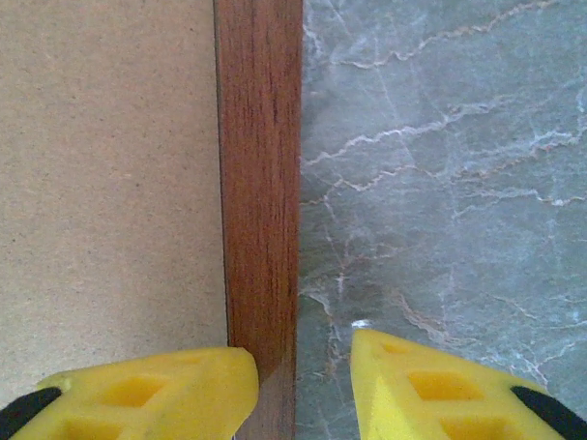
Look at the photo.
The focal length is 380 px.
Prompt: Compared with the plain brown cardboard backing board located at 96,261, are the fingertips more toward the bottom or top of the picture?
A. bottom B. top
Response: A

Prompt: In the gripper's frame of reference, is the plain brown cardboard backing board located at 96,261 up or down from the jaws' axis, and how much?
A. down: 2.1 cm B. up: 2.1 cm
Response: B

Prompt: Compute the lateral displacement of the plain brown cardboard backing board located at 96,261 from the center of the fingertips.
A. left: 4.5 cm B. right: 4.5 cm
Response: A

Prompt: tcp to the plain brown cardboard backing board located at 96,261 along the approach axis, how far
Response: 0.6 cm

